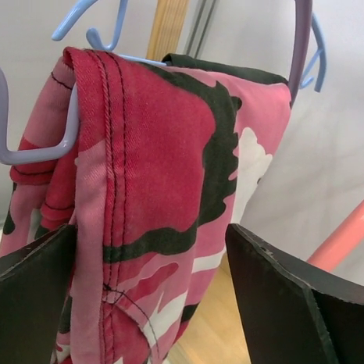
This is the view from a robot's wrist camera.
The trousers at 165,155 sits 4 cm from the gripper's fingertips.
